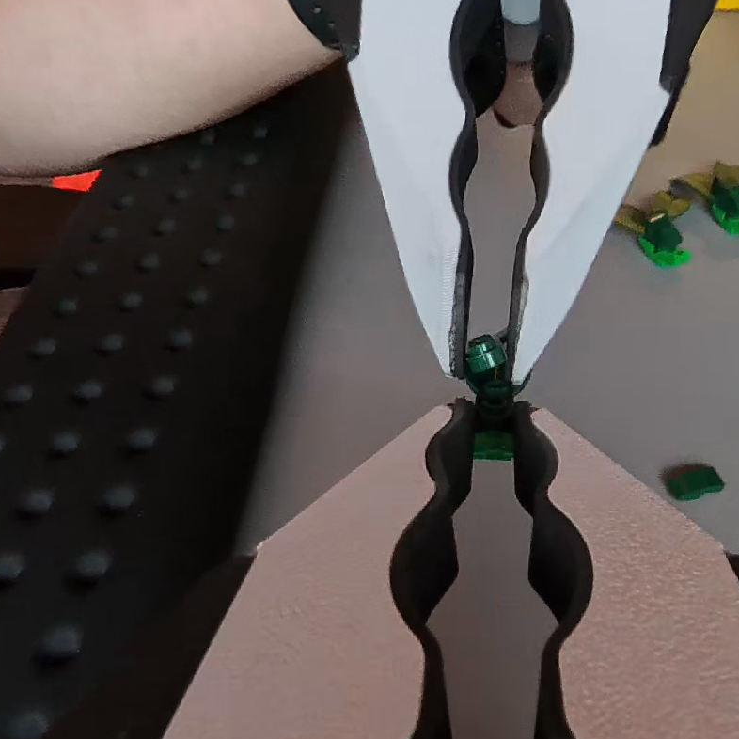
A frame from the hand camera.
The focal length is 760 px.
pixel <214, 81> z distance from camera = 34.0 cm
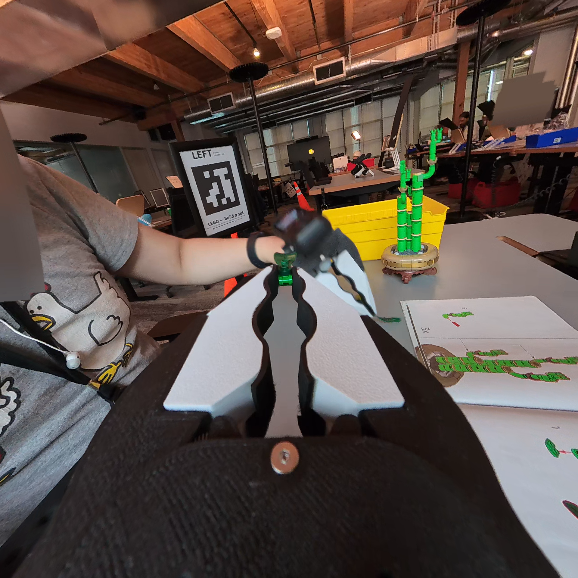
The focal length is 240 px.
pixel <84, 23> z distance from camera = 252.2 cm
